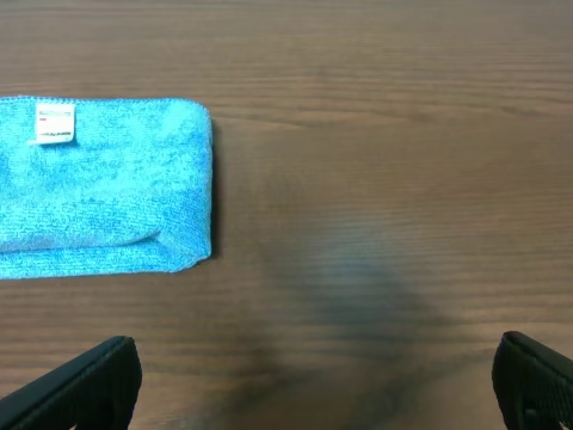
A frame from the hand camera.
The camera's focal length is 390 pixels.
How far away from the viewer does point (109, 318) sit, in cm? Roughly is fine.
22 cm
Figure out whether point (462, 151) or point (564, 26) is nearer the camera.
point (462, 151)
point (156, 265) vs point (377, 134), which is further away
point (377, 134)
Where along the depth axis is point (133, 213), counting from the camera, in cm? Roughly is fine.
20 cm
How far is point (541, 268) from me, looking through this camera, in cm? Roughly is fine.
22 cm
Distance between point (564, 26) and point (541, 268) please
(Unit: cm) Roughly is fine.
32 cm
If you stretched a string from point (377, 134) straight to point (133, 213), how long would it be, in cm? Roughly is fine.
19 cm
